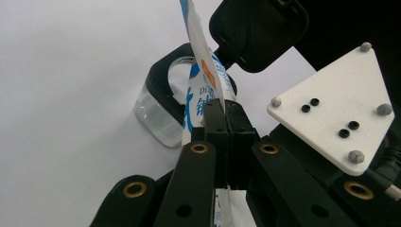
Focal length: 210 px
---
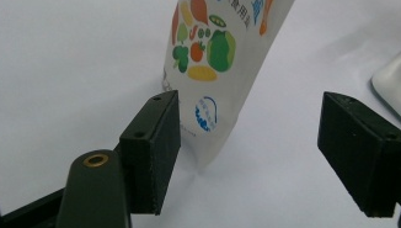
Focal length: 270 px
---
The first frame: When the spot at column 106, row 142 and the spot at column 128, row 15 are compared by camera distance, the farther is the spot at column 128, row 15.
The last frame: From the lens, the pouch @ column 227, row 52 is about thirteen centimetres away.
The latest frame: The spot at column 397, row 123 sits twenty-three centimetres from the camera.
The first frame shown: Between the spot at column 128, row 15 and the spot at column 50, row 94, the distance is fifteen centimetres.
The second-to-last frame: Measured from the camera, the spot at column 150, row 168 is twenty-two centimetres away.
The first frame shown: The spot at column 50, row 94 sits twenty-one centimetres from the camera.
